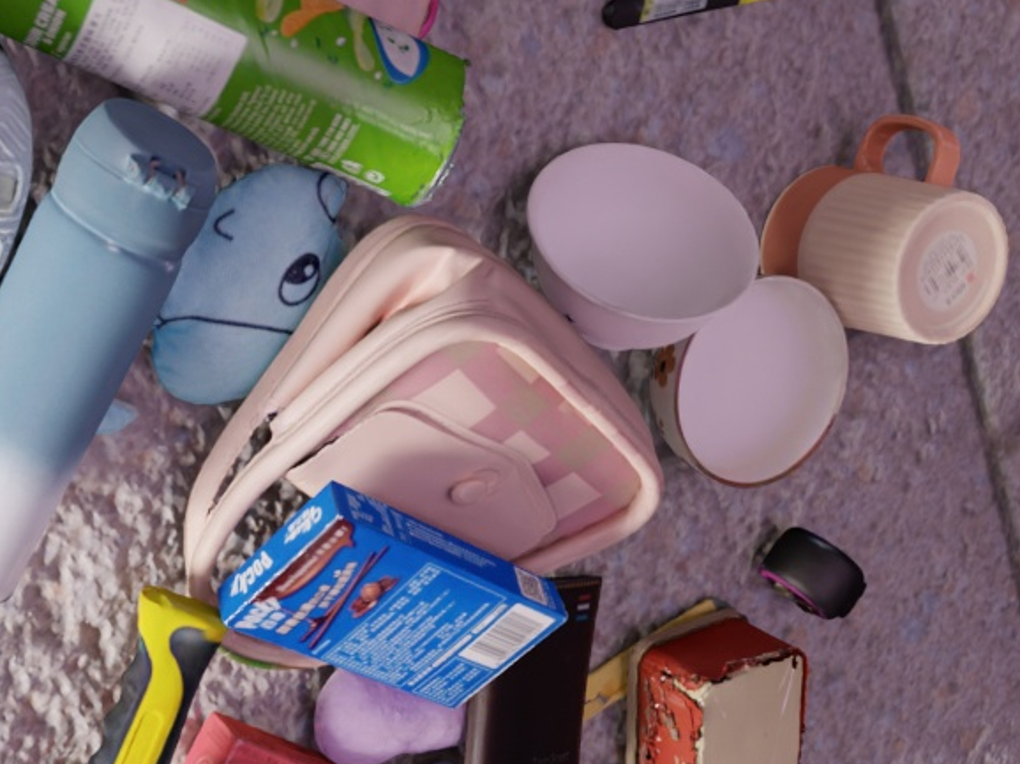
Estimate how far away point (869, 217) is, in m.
0.82
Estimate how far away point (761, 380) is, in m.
0.85
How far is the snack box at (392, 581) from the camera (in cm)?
77.8
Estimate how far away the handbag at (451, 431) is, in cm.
78.6
